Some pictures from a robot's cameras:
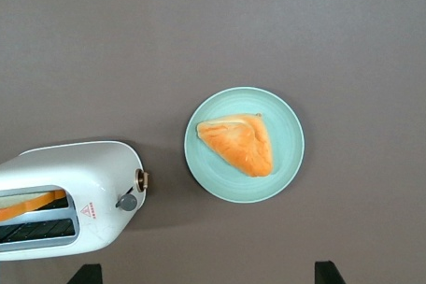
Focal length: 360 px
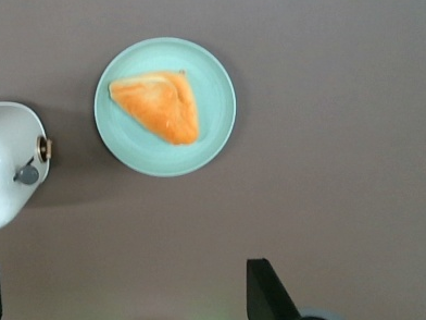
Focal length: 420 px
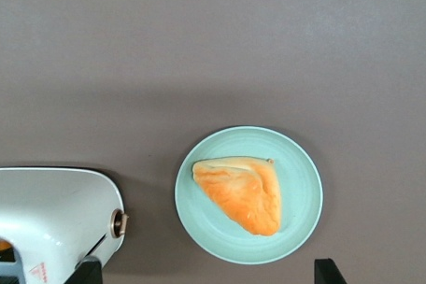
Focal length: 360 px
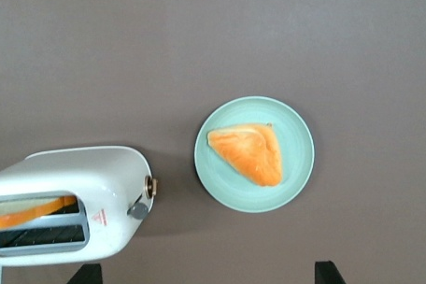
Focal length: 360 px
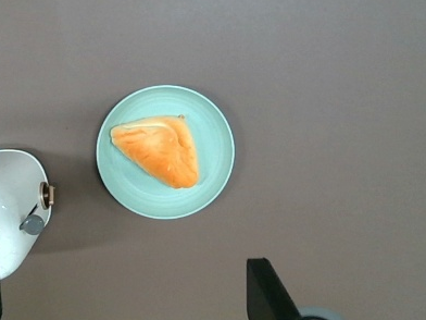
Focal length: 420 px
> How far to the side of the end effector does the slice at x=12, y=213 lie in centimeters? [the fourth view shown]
25.1 centimeters to the left
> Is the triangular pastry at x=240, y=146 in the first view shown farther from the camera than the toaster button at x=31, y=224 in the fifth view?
yes
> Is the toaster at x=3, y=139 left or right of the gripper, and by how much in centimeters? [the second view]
17.0 centimeters to the left
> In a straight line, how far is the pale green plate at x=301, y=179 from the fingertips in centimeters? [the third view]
35.2 centimeters
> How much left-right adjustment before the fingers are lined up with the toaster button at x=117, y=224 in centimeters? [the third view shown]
15.2 centimeters to the left
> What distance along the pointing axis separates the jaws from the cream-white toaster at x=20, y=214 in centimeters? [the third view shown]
21.6 centimeters
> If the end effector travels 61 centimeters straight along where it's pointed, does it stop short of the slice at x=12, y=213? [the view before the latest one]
no
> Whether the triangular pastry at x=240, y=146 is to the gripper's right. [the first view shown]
yes
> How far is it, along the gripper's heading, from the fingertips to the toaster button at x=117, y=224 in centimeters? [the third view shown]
32.1 centimeters
